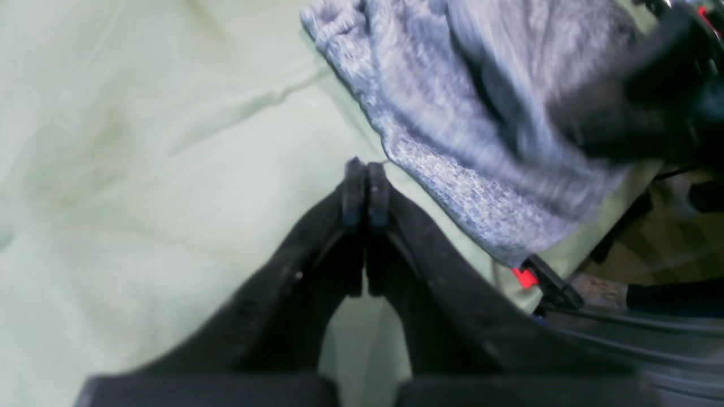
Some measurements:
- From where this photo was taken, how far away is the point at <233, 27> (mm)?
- 207 mm
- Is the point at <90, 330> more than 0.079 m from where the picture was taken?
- yes
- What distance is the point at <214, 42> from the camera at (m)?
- 0.202 m
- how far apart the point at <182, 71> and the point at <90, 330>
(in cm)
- 15.7 cm
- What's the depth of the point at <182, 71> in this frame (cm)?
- 19.4 cm
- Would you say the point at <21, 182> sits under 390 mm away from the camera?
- yes
